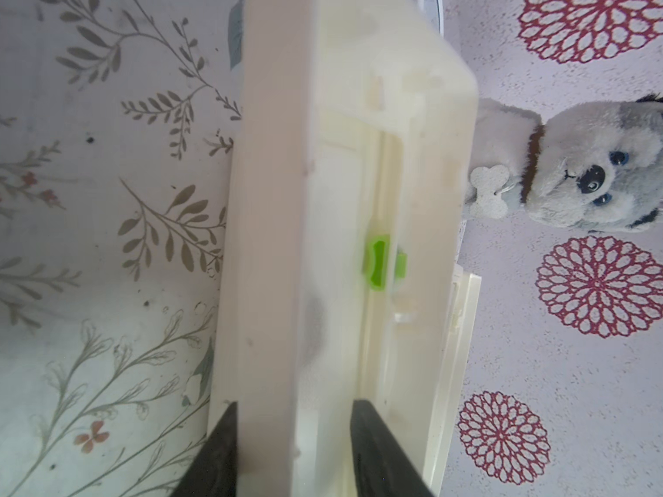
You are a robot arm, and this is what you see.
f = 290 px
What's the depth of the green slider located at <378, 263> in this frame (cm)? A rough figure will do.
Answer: approx. 13cm
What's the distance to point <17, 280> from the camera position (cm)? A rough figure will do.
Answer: approx. 9cm
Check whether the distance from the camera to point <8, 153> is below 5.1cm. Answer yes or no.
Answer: no
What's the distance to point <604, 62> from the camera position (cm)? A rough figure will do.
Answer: approx. 43cm
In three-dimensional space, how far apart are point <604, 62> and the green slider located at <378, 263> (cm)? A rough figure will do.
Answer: approx. 52cm
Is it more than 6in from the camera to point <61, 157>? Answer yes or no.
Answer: no
